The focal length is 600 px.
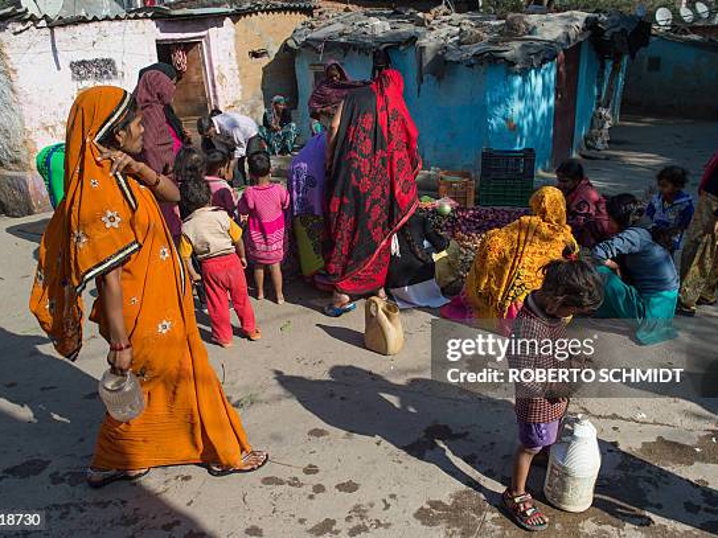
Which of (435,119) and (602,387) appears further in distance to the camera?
(435,119)

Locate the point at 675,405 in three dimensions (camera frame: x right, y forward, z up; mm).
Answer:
(1991, 3774, -858)

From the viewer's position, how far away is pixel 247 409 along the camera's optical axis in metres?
3.85

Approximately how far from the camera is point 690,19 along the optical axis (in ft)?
65.5

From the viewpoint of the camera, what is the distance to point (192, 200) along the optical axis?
423 centimetres

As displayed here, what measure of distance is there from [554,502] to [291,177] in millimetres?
3214

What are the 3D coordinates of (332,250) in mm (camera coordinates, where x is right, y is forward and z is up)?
(-221, 4996, 154)

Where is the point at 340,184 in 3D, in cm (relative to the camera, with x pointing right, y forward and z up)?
(-15, 473, 67)

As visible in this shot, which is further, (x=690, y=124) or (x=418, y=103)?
(x=690, y=124)

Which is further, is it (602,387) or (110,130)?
(602,387)

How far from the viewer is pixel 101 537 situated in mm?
2872

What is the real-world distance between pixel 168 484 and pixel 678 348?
3.64m

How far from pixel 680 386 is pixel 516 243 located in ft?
4.71

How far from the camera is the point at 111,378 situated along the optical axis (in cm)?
269

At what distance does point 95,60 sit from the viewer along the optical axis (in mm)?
8886

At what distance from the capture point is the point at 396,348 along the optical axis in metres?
4.41

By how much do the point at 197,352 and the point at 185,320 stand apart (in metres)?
0.18

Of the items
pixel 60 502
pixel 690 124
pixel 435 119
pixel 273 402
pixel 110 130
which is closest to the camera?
pixel 110 130

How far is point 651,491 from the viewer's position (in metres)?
3.03

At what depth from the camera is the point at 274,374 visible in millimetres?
4230

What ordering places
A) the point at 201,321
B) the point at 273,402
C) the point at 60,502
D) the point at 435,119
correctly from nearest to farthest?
the point at 60,502
the point at 273,402
the point at 201,321
the point at 435,119

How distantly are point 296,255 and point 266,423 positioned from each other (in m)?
2.21

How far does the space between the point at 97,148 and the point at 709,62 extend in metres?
18.7
